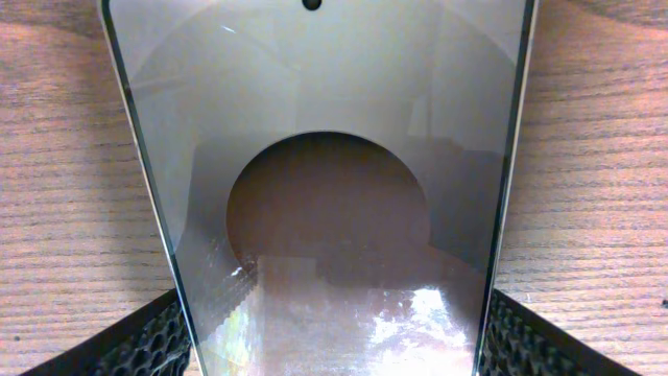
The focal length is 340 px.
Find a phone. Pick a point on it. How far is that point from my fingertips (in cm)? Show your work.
Where the fingertips would meet: at (333, 308), depth ≈ 9.5 cm
Phone: at (324, 110), depth ≈ 7.1 cm
Ahead = object depth − fingertip depth = 7.1 − 9.5 = -2.4 cm
Right of the fingertips ≈ -0.2 cm
Down from the fingertips ≈ -5.0 cm
Straight-line distance = √(ahead² + right² + down²) = √((-2.4)² + (-0.2)² + (-5.0)²) = 5.5 cm
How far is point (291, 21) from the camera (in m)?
0.065
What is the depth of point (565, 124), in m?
0.076
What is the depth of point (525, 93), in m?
0.074
